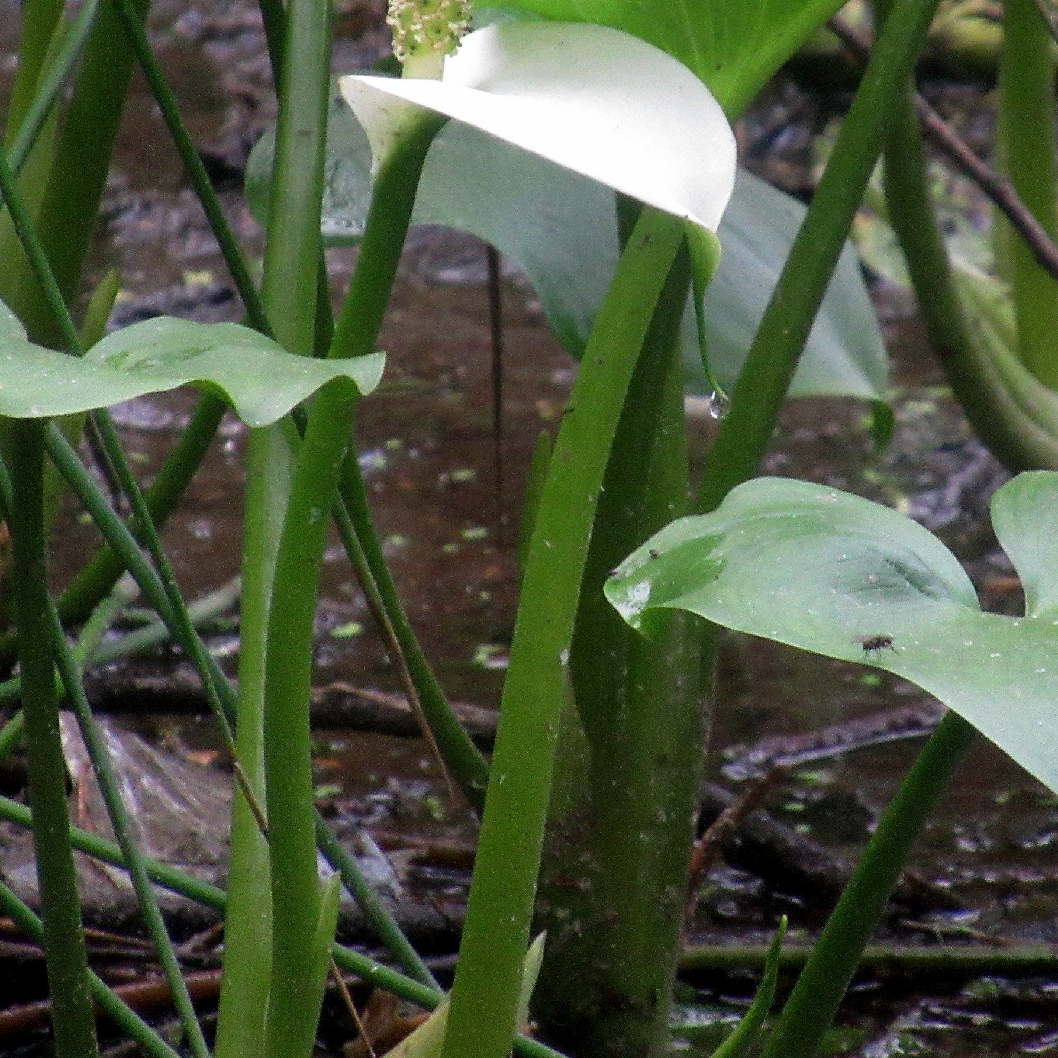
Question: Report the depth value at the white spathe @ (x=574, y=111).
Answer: 37.8 cm.

